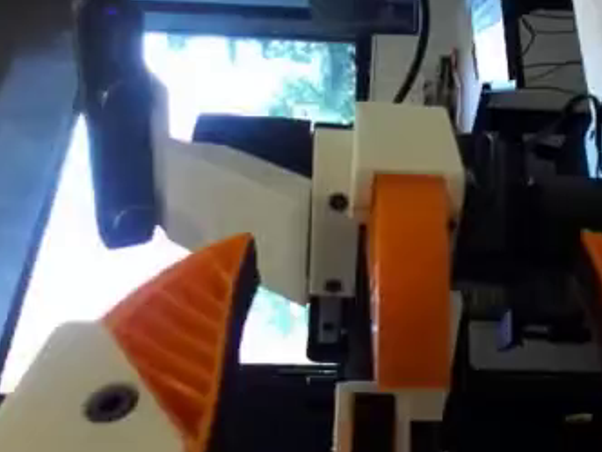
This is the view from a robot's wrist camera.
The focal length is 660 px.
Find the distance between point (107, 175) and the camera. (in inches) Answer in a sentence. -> From the lens, point (107, 175) is about 13 inches away.
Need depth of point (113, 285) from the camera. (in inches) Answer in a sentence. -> In this image, the depth of point (113, 285) is roughly 101 inches.
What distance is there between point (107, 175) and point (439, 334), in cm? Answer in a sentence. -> Point (439, 334) lies at a distance from point (107, 175) of about 21 centimeters.
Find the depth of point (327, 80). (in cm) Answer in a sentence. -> Measured from the camera, point (327, 80) is 305 centimeters away.
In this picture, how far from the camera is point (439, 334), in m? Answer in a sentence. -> In camera coordinates, point (439, 334) has a depth of 0.18 meters.
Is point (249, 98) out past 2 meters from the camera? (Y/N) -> Y
